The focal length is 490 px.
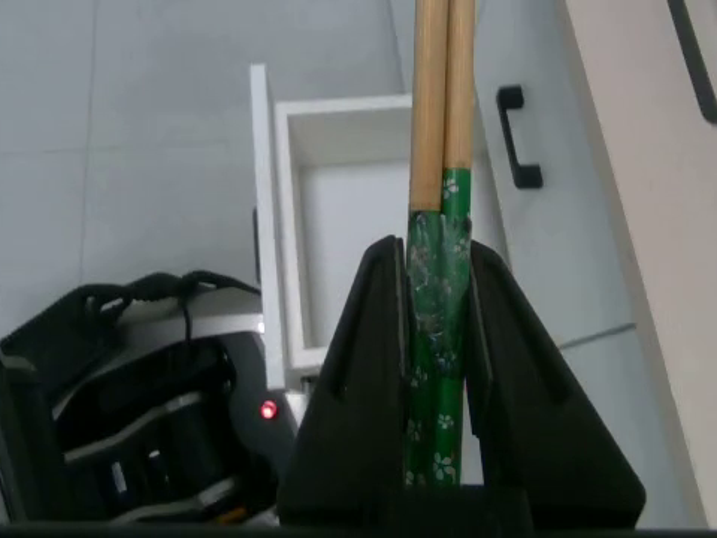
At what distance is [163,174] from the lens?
1136 mm

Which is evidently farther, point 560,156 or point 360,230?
point 360,230

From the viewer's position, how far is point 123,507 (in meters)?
0.733

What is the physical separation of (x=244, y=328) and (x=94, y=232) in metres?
0.514

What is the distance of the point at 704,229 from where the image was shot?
277 millimetres

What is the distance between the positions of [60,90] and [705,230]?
137.1 cm

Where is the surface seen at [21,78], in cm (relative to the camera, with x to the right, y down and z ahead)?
(-80.9, -46.0, 122.7)

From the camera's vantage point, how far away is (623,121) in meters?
0.293

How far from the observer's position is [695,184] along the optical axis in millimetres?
285

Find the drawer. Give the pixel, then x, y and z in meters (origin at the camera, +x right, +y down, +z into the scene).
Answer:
[344, 224], at (-0.019, -0.062, 0.689)

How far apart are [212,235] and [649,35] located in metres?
0.935

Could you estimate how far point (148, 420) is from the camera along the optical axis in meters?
0.803

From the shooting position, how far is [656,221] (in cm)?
27.6

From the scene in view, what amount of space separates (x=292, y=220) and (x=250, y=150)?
24.48 inches

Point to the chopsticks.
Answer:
[438,121]

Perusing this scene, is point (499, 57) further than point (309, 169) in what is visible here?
No

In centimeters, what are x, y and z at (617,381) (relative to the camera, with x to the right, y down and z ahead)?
(15.7, 6.8, 28.4)

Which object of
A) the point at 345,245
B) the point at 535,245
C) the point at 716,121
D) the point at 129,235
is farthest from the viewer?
the point at 129,235

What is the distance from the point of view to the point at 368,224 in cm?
68.8
